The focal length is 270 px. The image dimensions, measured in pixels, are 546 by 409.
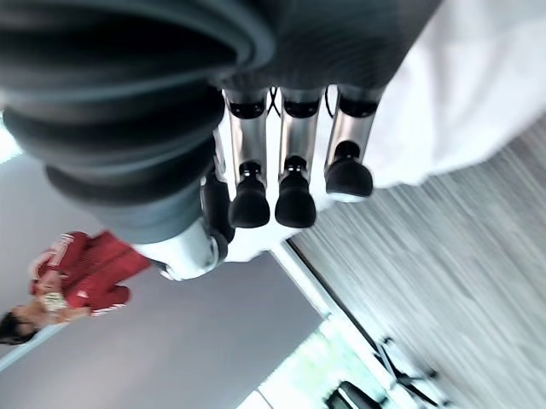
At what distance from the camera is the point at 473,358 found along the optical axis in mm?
1119

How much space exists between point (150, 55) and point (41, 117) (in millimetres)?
22

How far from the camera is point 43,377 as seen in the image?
1.30 m

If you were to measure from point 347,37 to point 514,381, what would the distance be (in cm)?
145.6

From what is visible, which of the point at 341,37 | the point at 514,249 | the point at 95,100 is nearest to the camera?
the point at 95,100

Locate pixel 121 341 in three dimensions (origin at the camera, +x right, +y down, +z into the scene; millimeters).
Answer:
(-742, 671, 1456)

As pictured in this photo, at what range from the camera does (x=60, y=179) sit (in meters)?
0.06

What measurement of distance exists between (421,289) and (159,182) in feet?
4.16

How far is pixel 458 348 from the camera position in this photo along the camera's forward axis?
3.804 ft

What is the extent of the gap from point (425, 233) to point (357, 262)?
56.0cm

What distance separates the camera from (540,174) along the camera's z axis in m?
0.50

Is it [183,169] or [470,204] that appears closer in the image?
[183,169]

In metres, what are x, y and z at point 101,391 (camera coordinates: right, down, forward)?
(-0.799, 0.884, 1.360)

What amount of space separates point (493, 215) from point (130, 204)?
820 mm

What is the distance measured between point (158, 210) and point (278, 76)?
0.188 ft

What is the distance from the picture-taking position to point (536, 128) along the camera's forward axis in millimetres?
463

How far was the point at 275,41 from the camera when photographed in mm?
66

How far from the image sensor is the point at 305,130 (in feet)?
0.42

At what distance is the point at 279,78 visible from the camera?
0.288 ft

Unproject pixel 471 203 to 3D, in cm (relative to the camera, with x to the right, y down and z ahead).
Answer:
(52.4, -3.5, 66.3)

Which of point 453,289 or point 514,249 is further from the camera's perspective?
point 453,289

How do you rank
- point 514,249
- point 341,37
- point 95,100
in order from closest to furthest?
point 95,100
point 341,37
point 514,249

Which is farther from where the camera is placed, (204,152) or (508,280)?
(508,280)
